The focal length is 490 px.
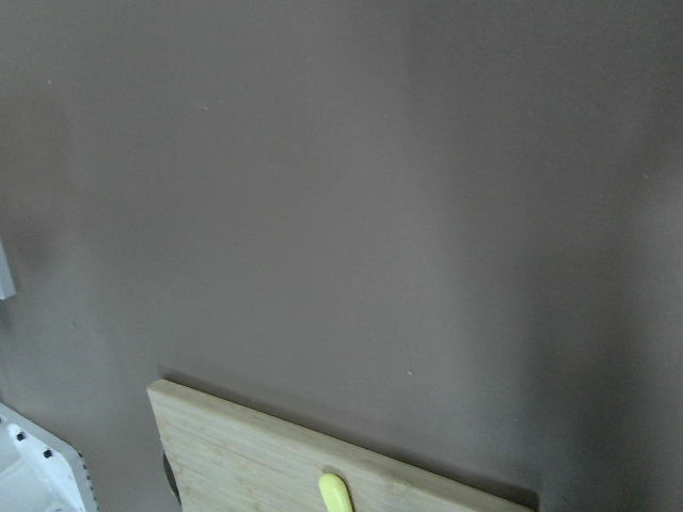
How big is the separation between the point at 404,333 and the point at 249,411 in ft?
0.558

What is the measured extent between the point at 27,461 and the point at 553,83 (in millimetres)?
786

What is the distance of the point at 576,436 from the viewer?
0.267 m

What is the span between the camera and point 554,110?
0.213 meters

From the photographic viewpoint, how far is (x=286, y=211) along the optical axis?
30.9cm

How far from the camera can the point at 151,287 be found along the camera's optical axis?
1.354ft

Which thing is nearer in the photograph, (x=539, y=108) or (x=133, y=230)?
(x=539, y=108)

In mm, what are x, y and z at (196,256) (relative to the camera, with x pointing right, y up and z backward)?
(-109, -2, -368)

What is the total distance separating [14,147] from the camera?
0.437 m

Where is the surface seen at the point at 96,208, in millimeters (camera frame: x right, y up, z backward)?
(-204, 38, -409)

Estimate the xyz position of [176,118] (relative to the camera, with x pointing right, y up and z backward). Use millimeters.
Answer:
(-110, 90, -326)

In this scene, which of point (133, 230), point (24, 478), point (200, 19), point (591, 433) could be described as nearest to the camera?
point (591, 433)

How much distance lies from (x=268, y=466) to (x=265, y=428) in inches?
1.47

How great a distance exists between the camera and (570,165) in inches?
8.59

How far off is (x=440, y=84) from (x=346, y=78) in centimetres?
5.1

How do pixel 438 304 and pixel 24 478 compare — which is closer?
pixel 438 304

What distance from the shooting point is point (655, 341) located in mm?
228

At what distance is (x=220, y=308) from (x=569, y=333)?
0.801 feet

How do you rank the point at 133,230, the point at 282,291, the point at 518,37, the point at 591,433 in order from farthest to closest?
the point at 133,230, the point at 282,291, the point at 591,433, the point at 518,37

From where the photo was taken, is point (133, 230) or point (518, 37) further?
point (133, 230)

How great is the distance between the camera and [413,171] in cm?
25.6

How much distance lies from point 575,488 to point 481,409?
0.217 ft

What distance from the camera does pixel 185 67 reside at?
1.004 feet
